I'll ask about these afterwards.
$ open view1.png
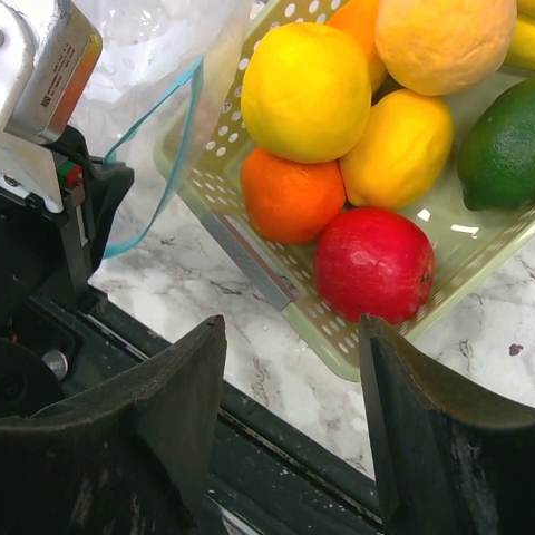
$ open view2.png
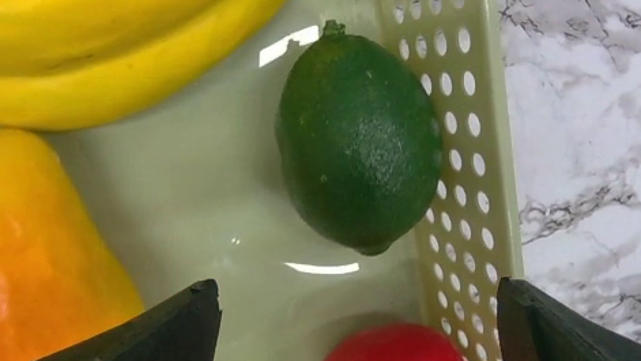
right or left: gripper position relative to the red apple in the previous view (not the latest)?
left
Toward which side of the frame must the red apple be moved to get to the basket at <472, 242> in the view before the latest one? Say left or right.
right
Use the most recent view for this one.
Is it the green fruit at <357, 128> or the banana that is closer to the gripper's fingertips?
the green fruit
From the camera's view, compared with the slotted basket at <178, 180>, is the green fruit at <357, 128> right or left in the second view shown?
right
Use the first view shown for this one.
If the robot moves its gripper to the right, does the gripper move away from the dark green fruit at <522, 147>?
no
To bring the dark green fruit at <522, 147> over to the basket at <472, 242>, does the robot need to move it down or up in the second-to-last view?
down
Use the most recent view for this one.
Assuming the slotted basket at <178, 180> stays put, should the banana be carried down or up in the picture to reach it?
down
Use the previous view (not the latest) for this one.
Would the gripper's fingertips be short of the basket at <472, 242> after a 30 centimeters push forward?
no
